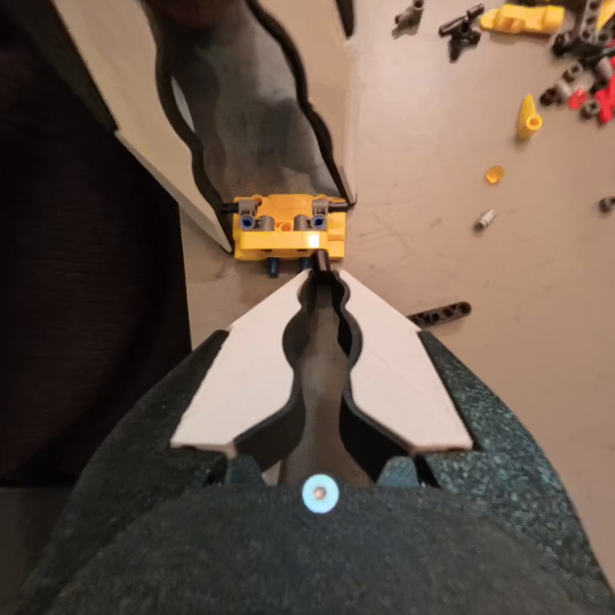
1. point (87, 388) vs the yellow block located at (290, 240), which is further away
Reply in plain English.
Point (87, 388), I'd say.
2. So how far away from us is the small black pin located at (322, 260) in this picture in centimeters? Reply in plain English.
About 13.8 cm from the camera.
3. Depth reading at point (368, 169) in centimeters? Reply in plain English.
15.7 cm, roughly.
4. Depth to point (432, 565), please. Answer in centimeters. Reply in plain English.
4.4 cm.
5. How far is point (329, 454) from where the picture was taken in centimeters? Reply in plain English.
Depth: 15.0 cm.
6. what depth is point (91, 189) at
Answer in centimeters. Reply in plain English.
Depth: 18.8 cm.
